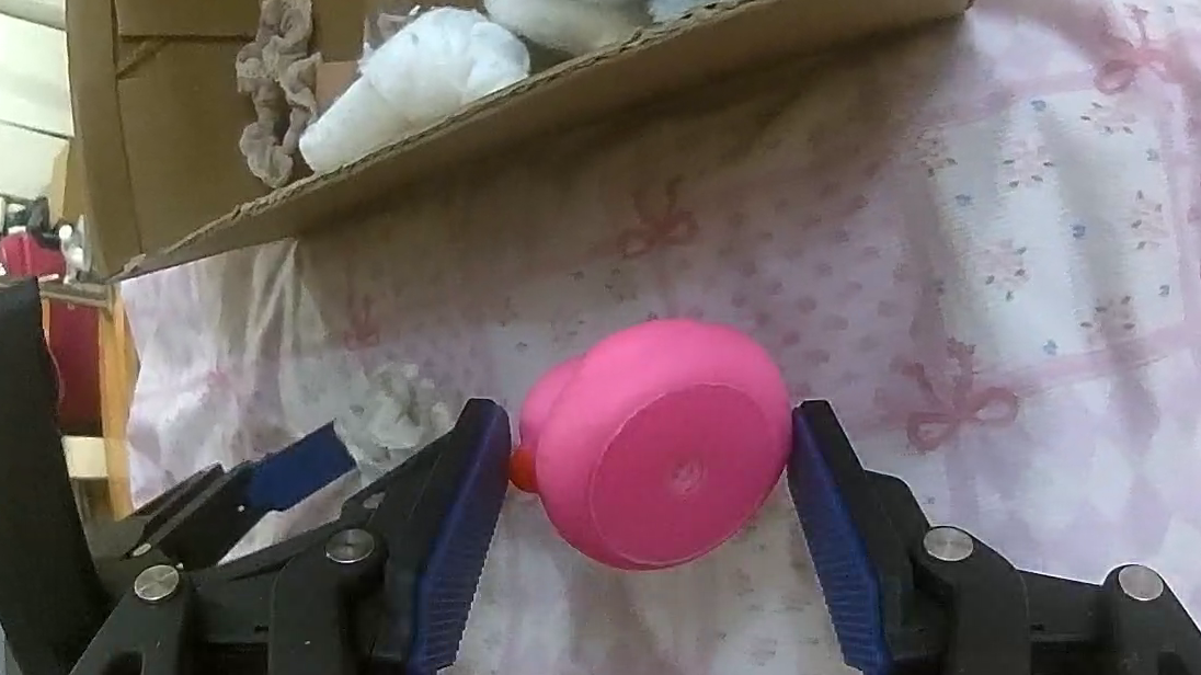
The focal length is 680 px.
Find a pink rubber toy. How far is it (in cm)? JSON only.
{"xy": [656, 453], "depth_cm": 10.3}
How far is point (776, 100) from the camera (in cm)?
16.7
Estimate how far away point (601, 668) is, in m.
0.15
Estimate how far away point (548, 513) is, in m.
0.10
